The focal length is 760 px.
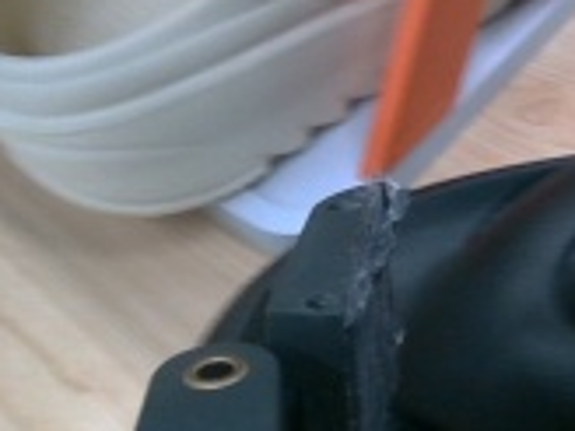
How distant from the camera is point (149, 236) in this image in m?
0.25

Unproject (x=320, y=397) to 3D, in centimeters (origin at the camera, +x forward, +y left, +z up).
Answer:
(7.6, -0.3, -1.8)

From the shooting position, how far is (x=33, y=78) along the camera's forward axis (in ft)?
0.66

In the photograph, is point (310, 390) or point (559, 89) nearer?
point (310, 390)

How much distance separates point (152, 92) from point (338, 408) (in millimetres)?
141

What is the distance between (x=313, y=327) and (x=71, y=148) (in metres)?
0.15

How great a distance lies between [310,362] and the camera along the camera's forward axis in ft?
0.25

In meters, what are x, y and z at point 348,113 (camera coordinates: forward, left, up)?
(0.242, -0.020, 0.032)

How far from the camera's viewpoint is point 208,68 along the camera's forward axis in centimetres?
20.3

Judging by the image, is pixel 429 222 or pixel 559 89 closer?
pixel 429 222

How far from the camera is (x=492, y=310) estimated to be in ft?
0.42

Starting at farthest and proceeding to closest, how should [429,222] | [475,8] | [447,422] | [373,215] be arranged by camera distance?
1. [475,8]
2. [429,222]
3. [447,422]
4. [373,215]

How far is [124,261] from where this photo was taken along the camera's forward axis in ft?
0.80

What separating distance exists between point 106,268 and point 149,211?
0.097ft

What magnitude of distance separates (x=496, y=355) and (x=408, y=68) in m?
0.10

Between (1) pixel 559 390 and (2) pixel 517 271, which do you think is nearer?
(1) pixel 559 390

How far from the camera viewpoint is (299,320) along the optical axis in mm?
74

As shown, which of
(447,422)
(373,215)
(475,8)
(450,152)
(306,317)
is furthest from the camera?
(450,152)

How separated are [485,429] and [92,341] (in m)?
0.13

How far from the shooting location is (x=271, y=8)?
20.7 centimetres

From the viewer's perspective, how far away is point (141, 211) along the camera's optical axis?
0.23 meters

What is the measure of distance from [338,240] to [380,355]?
0.047ft

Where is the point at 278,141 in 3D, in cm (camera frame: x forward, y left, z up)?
(22.6, 0.2, 2.1)
